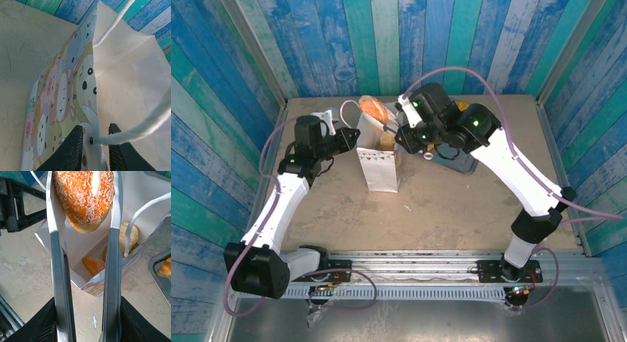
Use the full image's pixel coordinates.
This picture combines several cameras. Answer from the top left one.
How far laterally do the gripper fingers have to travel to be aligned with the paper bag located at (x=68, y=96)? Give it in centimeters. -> Left 2.6 cm.
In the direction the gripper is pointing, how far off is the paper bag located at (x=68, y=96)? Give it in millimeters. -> Roughly 45 mm.
